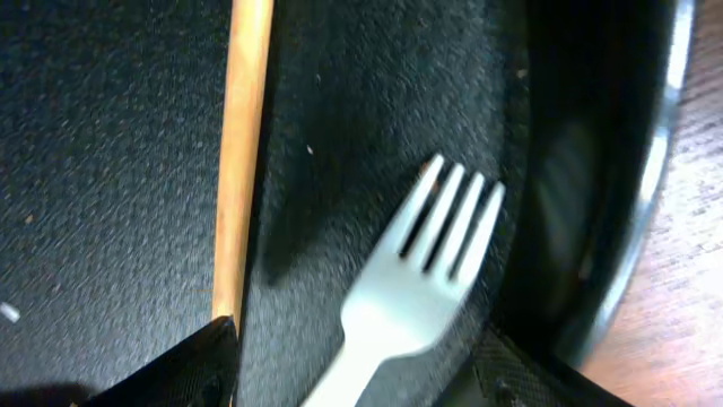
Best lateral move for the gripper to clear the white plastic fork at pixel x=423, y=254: left.
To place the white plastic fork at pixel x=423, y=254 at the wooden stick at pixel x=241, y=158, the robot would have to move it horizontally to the left in the image.
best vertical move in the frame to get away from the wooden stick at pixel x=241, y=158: down
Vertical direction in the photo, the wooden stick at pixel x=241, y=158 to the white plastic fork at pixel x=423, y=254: down.
